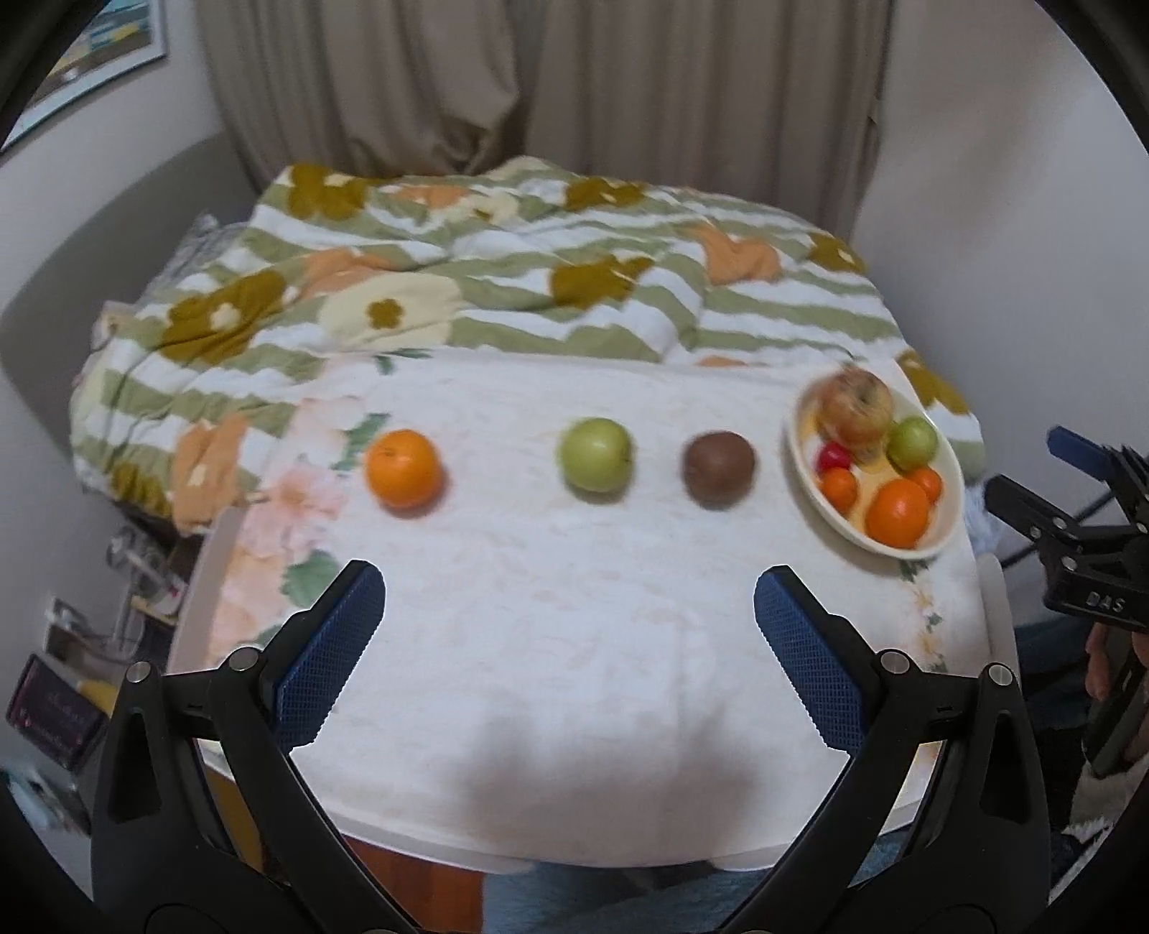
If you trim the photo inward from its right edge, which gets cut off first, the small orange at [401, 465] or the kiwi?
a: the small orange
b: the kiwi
b
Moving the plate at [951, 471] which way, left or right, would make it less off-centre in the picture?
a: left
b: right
a
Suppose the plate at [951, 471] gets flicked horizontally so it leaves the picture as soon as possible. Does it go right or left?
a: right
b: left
a
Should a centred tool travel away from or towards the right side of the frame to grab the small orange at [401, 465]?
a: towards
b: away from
b
